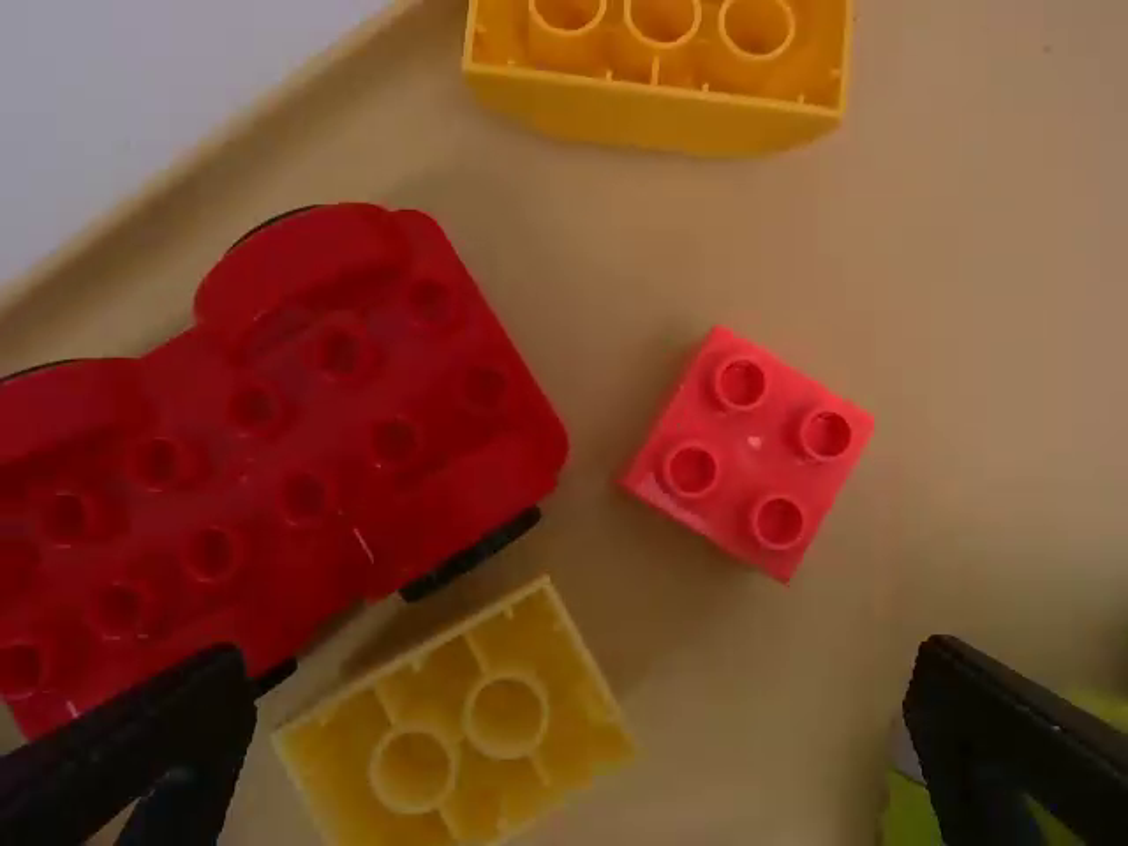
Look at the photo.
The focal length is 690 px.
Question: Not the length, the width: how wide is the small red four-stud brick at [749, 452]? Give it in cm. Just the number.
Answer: 3.3

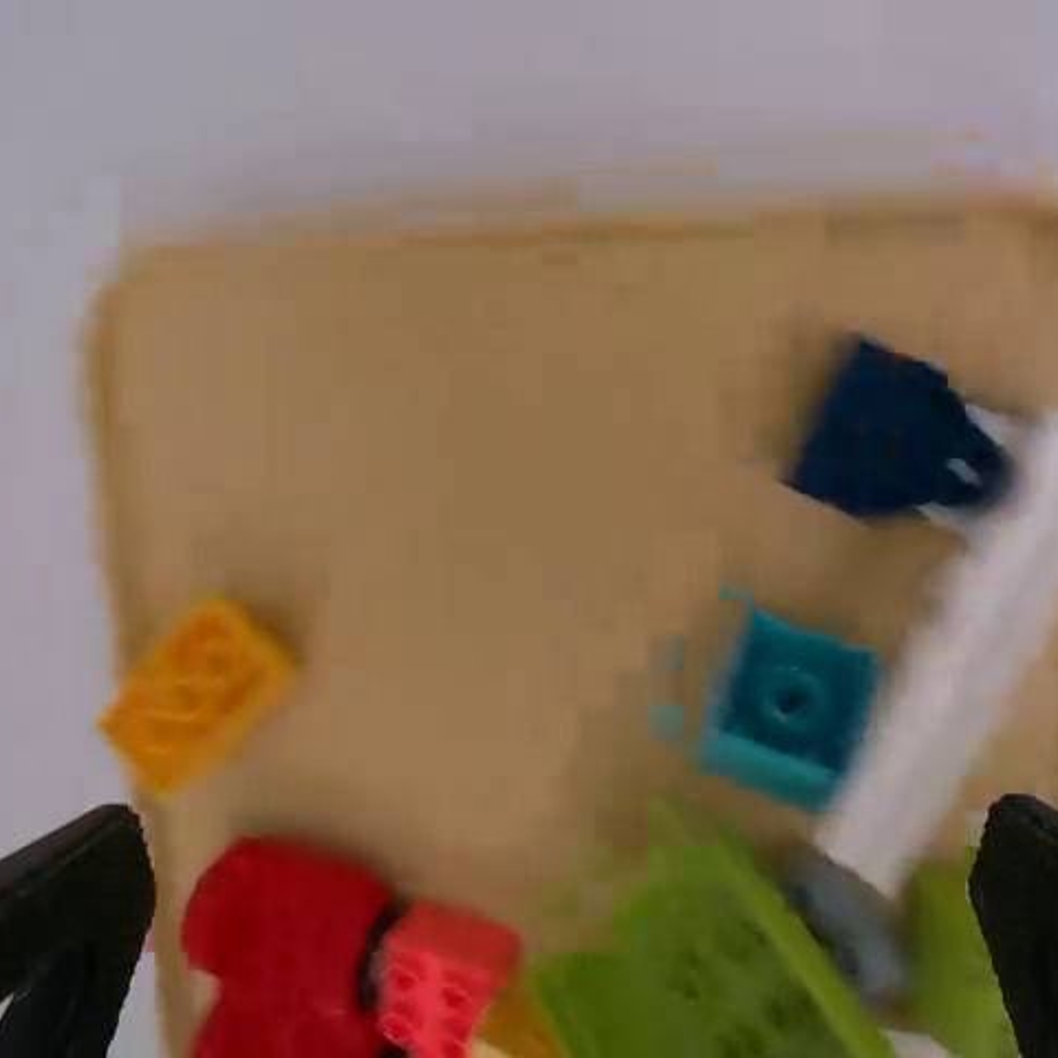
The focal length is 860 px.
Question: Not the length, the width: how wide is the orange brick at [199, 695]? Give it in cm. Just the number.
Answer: 3.8

